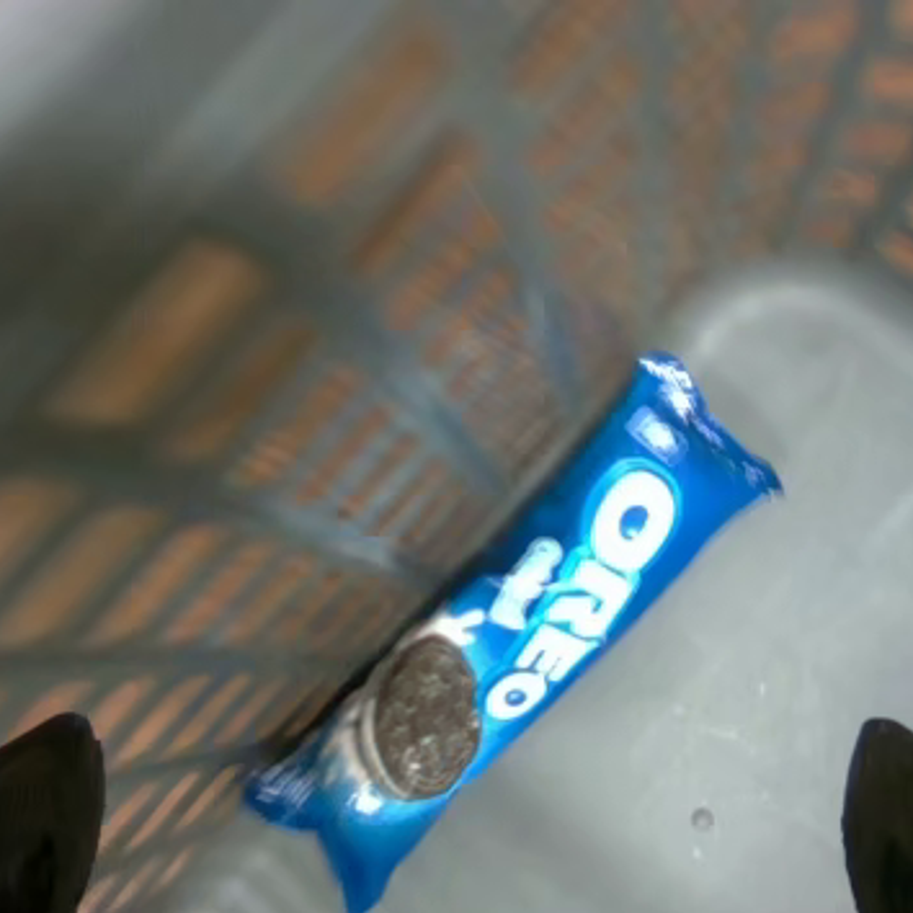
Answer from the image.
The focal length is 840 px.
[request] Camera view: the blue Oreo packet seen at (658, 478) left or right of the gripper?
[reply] Right.
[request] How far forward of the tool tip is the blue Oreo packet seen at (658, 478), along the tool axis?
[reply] 15.8 centimeters.
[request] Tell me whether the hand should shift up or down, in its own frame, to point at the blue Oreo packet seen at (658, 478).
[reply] Down.
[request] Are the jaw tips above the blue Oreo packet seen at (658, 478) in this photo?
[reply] No.
